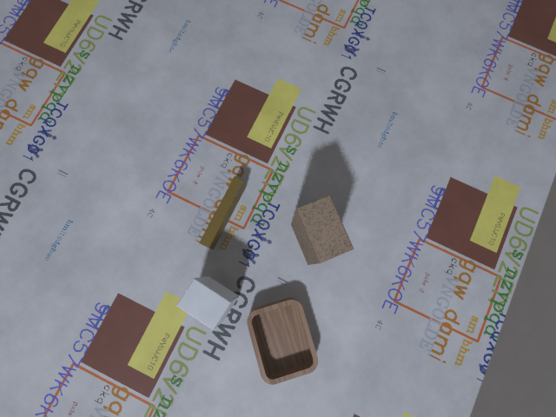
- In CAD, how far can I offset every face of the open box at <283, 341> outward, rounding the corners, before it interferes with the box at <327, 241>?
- ~0.041 m
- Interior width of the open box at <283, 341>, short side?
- ~0.051 m
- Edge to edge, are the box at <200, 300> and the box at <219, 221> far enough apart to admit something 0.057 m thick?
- no
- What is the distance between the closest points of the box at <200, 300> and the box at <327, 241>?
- ~0.086 m
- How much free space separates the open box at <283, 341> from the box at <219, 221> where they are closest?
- ~0.082 m
